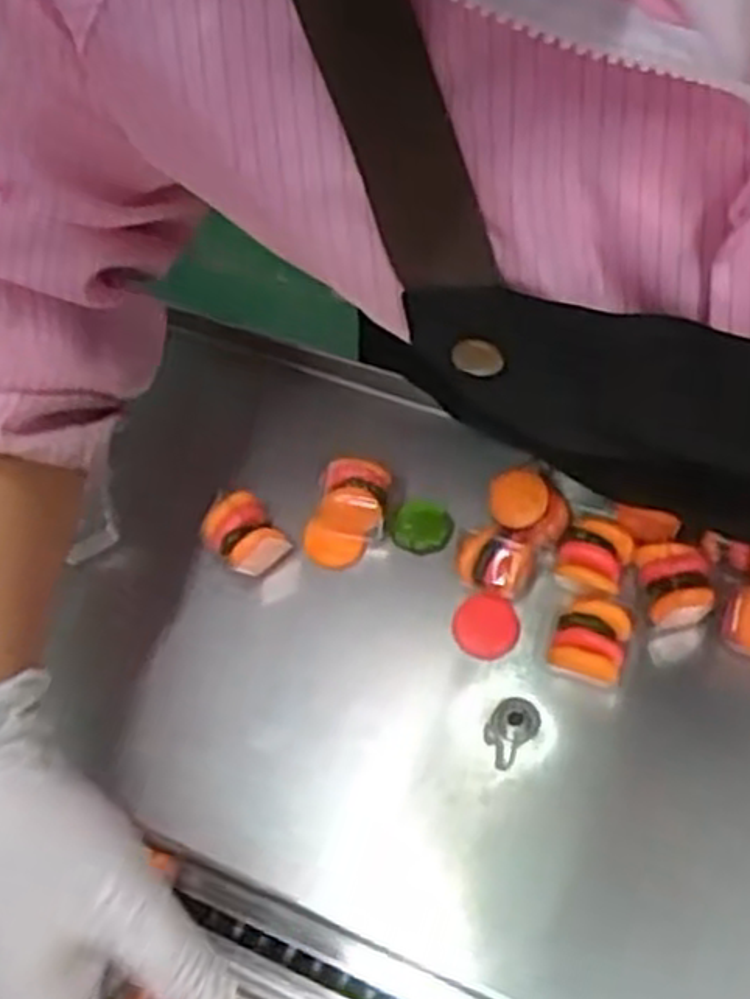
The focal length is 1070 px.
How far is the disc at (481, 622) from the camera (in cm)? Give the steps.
Edge pixels: (485, 591), (485, 662)
Physical size ≈ 3.2 cm
Apparent size = 662 - 591 = 71 px
Distance from the camera = focal length * physical size / apparent size = 1070 * 3.2 / 71 = 48.2 cm
